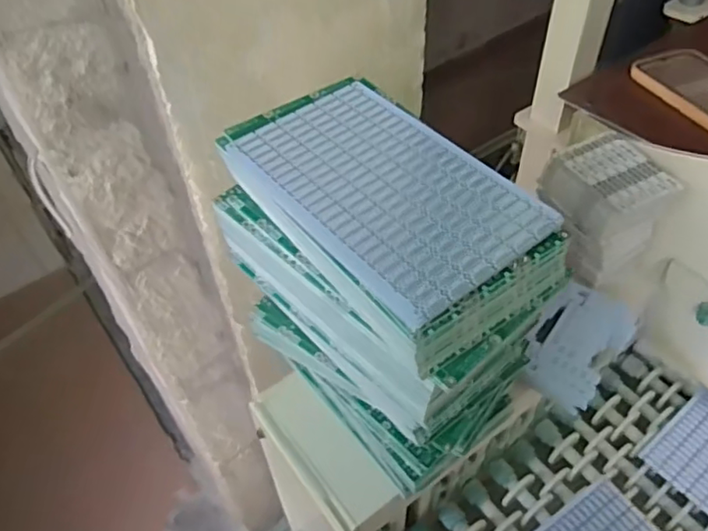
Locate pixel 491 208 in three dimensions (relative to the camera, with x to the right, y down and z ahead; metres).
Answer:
(0.071, -0.030, 0.314)

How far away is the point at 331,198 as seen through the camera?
32.3 cm

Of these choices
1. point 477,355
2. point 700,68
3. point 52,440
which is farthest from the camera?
point 52,440

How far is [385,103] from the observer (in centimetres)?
38.2

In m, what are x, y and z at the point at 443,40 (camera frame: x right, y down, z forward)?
(0.393, -0.985, 2.661)

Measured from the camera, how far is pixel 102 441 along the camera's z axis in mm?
2121

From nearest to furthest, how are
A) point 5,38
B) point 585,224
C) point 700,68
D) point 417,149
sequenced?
point 417,149
point 5,38
point 585,224
point 700,68

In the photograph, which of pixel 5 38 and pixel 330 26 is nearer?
pixel 5 38

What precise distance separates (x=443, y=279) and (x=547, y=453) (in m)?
0.439

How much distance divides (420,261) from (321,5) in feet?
1.433

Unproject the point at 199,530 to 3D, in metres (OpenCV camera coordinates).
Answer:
(-0.386, 0.660, 1.505)

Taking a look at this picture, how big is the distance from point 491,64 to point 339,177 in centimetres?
260.0

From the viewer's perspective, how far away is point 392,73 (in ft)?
2.482

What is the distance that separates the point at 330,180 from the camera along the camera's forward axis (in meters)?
0.333

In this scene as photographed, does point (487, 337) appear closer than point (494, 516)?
Yes

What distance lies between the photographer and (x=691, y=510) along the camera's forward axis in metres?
0.581

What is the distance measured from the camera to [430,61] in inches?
107.04

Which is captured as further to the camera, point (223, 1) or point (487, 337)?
point (223, 1)

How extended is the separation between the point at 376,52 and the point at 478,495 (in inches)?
19.82

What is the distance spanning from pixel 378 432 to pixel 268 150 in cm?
22.9

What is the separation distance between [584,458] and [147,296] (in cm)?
53.3

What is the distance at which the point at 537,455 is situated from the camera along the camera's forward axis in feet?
2.094

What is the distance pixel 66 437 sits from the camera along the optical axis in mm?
2074
